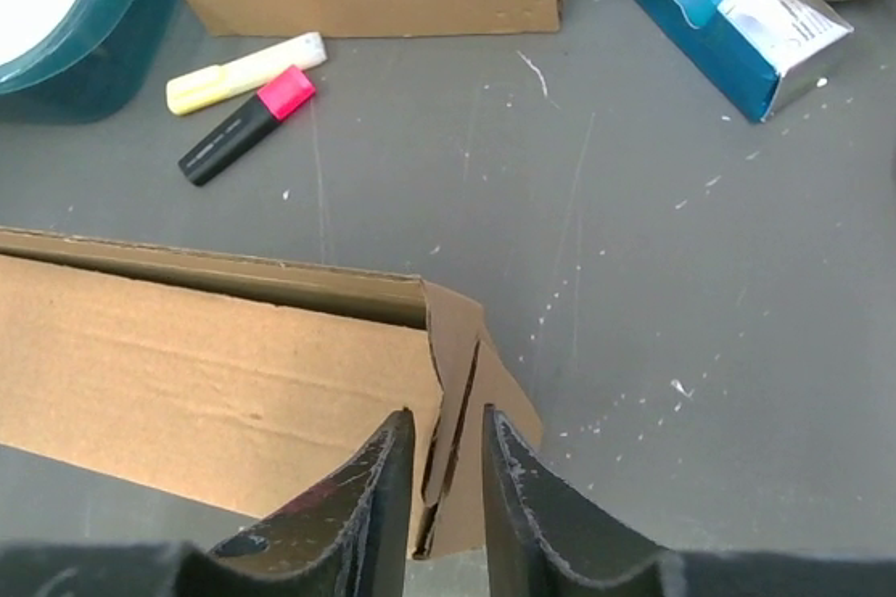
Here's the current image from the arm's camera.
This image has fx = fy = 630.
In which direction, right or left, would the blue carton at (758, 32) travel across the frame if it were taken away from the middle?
right

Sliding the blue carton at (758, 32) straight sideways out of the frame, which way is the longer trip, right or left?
left

